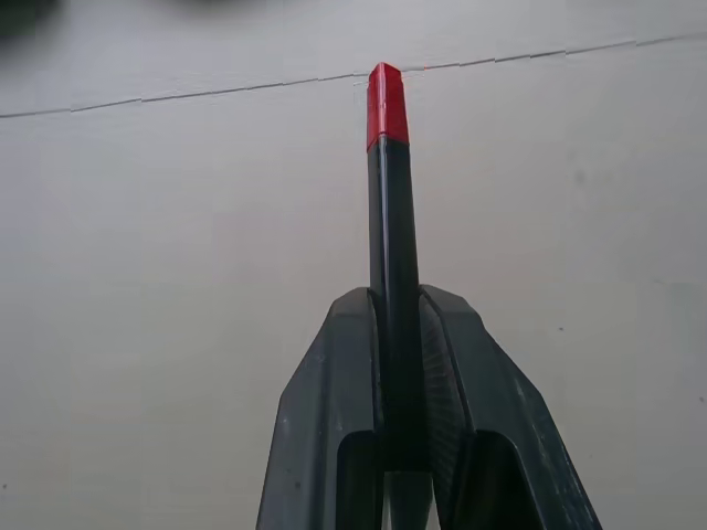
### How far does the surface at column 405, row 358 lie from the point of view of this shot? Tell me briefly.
Estimated at 8.1cm.

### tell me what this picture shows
a black gripper is holding a slim dark object with a red tip, over a pale surface with a thin line running across it.

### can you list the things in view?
there's a dark gripper, a slim black stick-like object with a red end, and a pale surface with a thin crack or seam.

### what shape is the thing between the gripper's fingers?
it's long, straight and slim, like a stick.

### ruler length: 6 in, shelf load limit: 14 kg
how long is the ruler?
6 in

